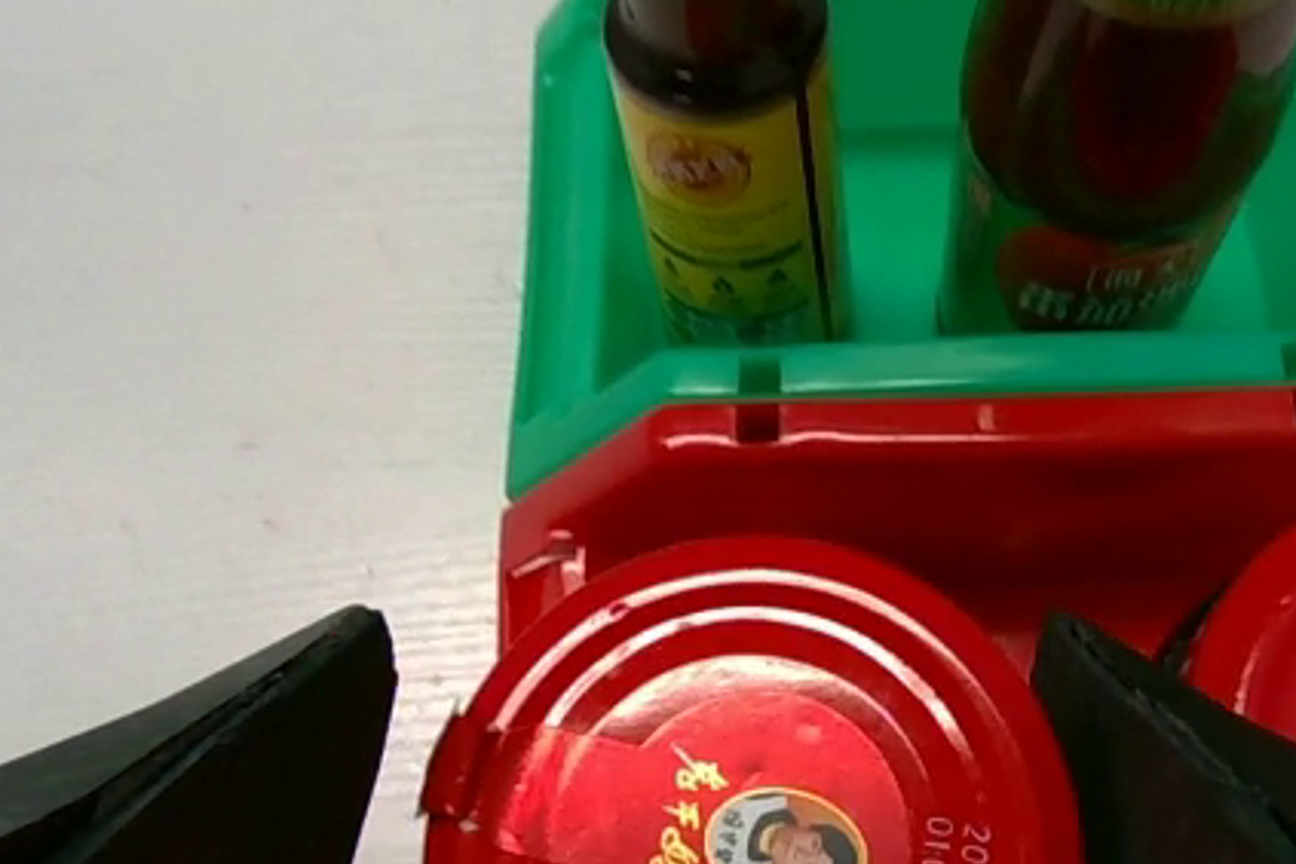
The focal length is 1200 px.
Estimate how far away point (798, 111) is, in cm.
19.5
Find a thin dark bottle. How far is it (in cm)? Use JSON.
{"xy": [715, 22], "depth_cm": 17.7}
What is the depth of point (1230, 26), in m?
0.159
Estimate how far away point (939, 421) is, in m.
0.195
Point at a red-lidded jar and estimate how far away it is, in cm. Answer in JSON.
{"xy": [755, 828], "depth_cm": 11.4}
